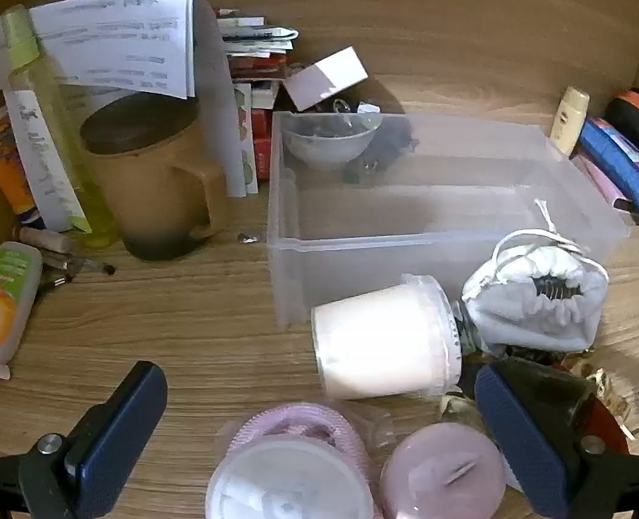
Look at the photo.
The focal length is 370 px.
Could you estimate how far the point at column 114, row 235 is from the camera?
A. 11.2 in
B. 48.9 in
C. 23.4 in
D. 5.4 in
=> A
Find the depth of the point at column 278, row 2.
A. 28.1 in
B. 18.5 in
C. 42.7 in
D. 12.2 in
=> D
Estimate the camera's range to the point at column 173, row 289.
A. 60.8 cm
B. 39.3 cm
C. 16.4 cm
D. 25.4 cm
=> D
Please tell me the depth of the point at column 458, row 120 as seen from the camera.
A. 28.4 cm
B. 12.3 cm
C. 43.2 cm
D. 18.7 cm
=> A
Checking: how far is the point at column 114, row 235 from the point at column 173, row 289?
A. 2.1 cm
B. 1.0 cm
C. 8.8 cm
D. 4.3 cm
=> C
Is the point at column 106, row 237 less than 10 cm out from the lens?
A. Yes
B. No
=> B
